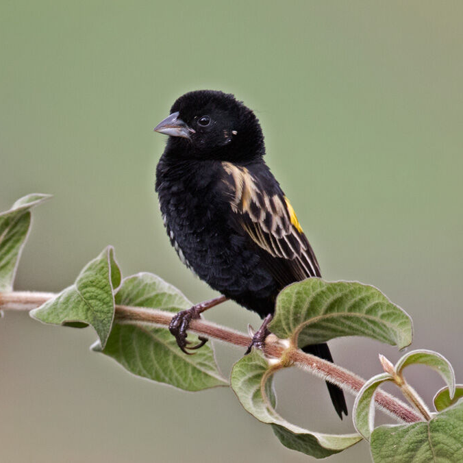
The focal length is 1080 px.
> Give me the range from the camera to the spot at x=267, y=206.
19.1 in
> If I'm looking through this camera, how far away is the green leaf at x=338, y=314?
14.5 in
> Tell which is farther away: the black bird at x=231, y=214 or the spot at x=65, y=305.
the black bird at x=231, y=214
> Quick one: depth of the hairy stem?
14.9 in
